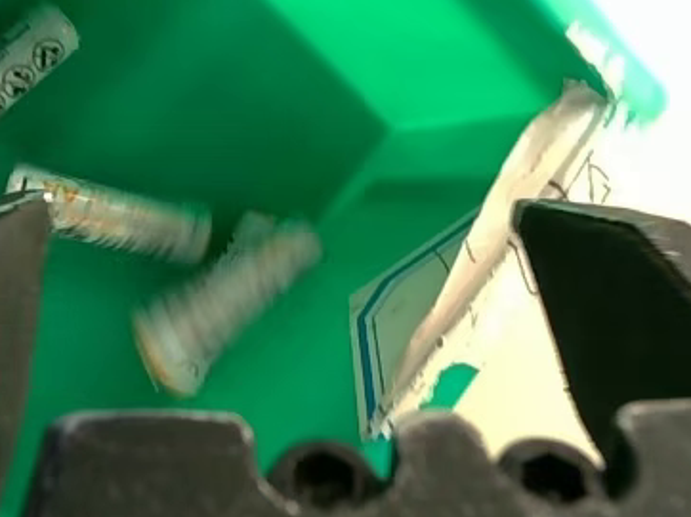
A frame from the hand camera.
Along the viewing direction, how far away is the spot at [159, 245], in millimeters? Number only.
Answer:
203
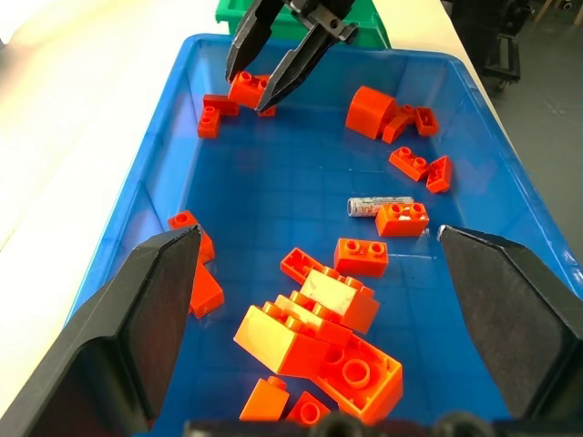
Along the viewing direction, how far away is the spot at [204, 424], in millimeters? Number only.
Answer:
51
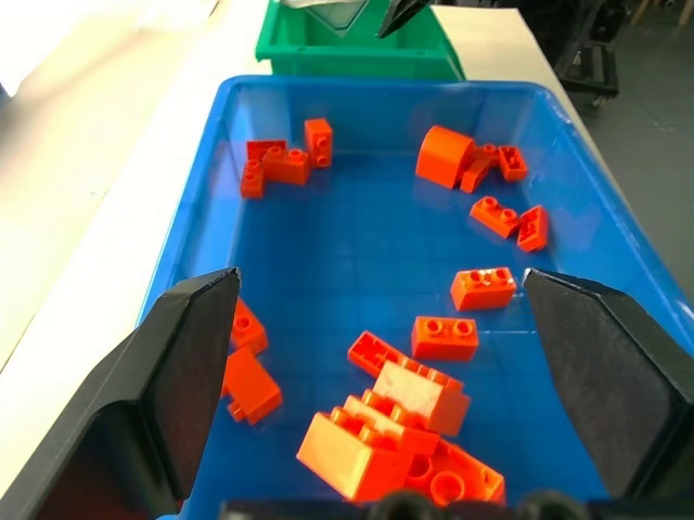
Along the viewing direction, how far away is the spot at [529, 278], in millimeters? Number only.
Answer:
102
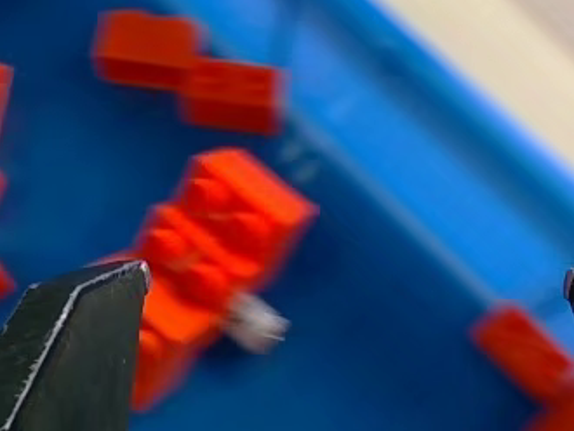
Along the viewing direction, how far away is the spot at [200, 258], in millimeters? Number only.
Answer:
181
